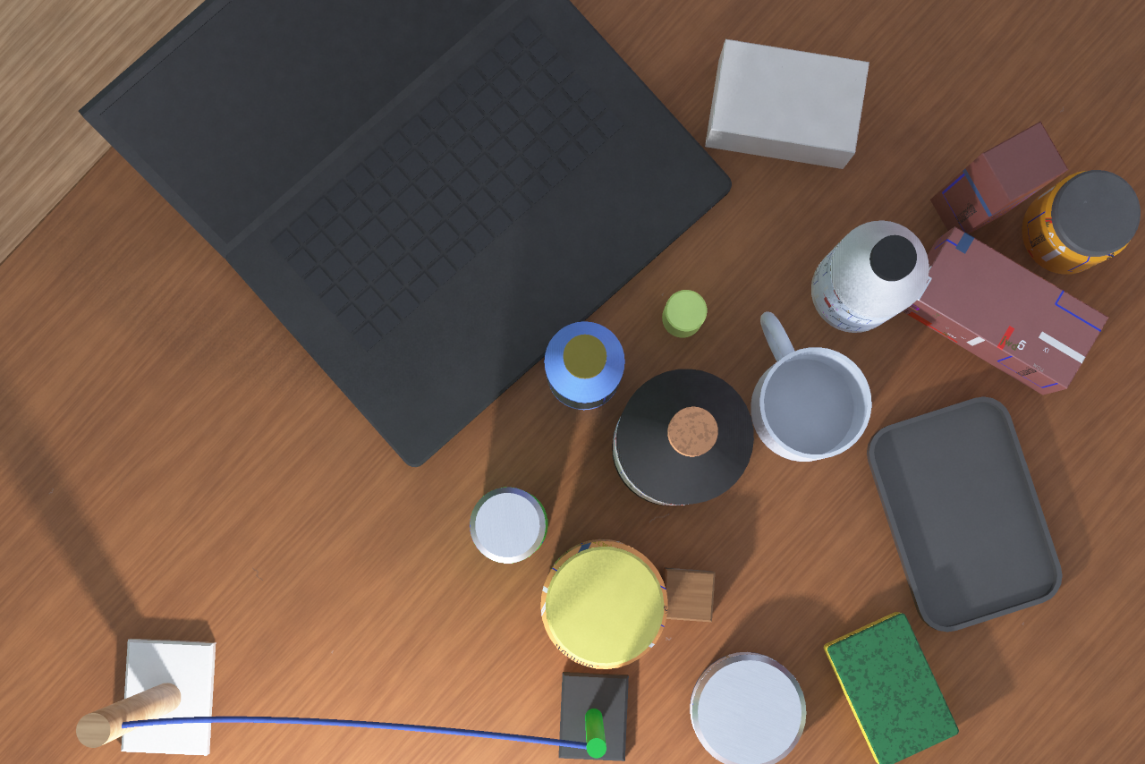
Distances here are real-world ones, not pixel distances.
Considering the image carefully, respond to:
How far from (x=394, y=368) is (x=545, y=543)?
177 mm

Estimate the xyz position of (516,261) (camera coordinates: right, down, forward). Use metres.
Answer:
(-0.043, -0.092, 1.514)

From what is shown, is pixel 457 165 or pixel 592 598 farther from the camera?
pixel 457 165

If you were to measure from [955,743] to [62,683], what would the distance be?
0.680 metres

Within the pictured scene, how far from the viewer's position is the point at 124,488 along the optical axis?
1.515 meters

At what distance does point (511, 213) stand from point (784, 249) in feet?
0.696

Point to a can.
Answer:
(508, 524)

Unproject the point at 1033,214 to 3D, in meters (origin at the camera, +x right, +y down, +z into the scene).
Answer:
(0.346, -0.126, 1.486)

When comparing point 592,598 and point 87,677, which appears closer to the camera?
point 592,598

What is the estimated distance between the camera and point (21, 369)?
1521 millimetres

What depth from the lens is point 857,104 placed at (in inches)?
57.65

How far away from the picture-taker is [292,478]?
1.515 meters

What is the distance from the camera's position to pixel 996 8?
5.049 feet

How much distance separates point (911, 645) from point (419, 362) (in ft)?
1.401

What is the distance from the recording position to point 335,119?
1491 millimetres

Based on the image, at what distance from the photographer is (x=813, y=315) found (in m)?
1.523

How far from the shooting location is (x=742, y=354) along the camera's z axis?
1521mm

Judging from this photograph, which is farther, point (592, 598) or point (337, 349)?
point (337, 349)

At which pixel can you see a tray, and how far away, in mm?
(964, 514), 1510 mm
